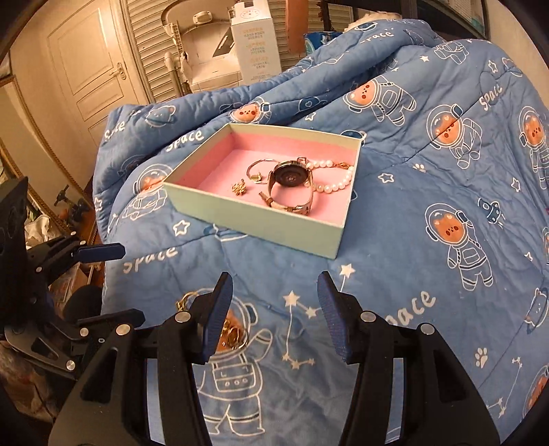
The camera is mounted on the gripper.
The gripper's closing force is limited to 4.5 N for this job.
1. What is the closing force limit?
The closing force limit is 4.5 N.
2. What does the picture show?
A robot gripper reaches over a bed with blue space-themed bedding, where an open box with a pink inside holds a watch and jewellery, and more jewellery lies near the gripper's fingers.
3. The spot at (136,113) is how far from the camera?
291 millimeters
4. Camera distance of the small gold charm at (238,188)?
261 millimeters
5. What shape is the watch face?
The watch face is round.
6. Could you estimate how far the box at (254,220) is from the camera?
191 millimeters
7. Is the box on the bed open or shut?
Open, with no lid on
